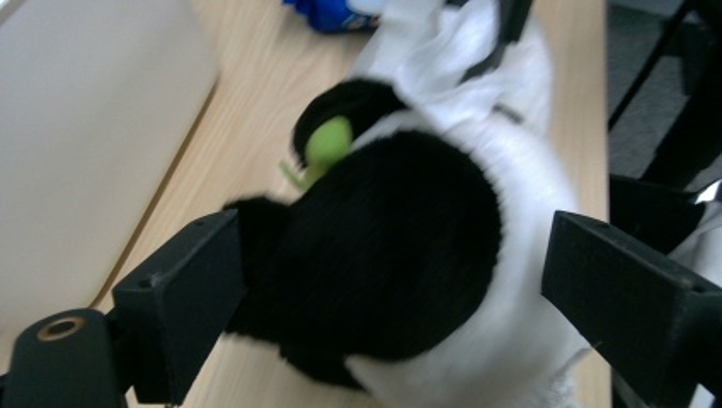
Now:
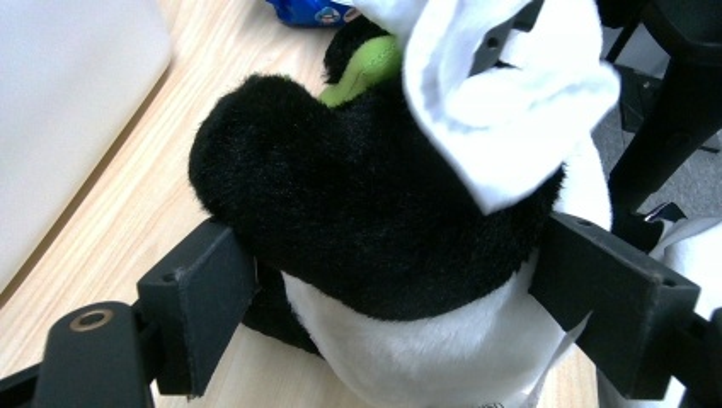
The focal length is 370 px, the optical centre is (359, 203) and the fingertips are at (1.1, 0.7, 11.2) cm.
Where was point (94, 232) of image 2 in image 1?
[166, 233]
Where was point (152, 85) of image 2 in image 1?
[202, 102]
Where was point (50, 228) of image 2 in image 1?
[133, 232]
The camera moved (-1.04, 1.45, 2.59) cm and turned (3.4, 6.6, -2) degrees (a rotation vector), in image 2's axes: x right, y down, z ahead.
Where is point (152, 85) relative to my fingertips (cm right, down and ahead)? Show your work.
Same point in image 1: (202, 102)
Lens distortion: small
Without the rotation = (202, 102) rotated by (-3.4, -6.6, 2) degrees = (155, 114)
Disparity in y = 114 − 85 = 29 px
Pixels from centre = 114 − 203 = -89 px
Depth = (focal length × move down − pixels from centre × move ahead) / disparity = (370 × 1.45 − (-89) × 2.59) / 29 = (536.5 − (-230.51)) / 29 = 767.01 / 29 = 26.4 cm
Right of the camera ≈ -14.9 cm
Down from the camera ≈ -8.5 cm
Offset = (right, down, depth) − fingertips = (-14.9, -8.5, 26.4) − (1.1, 0.7, 11.2) = (-16.0, -9.2, 15.2) cm
Between the fingers? no
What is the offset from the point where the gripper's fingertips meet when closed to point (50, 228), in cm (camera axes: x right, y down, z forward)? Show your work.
Same point in image 1: (133, 232)
Lens distortion: small
Without the rotation = (133, 232) rotated by (-3.4, -6.6, 2) degrees = (67, 248)
Disparity in y = 248 − 228 = 20 px
Pixels from centre = 248 − 203 = 45 px
Depth = (focal length × move down − pixels from centre × move ahead) / disparity = (370 × 1.45 − 45 × 2.59) / 20 = (536.5 − 116.55) / 20 = 419.95 / 20 = 21.0 cm
Right of the camera ≈ -17.8 cm
Down from the camera ≈ 1.4 cm
Offset = (right, down, depth) − fingertips = (-17.8, 1.4, 21.0) − (1.1, 0.7, 11.2) = (-18.9, 0.7, 9.8) cm
Between the fingers? no
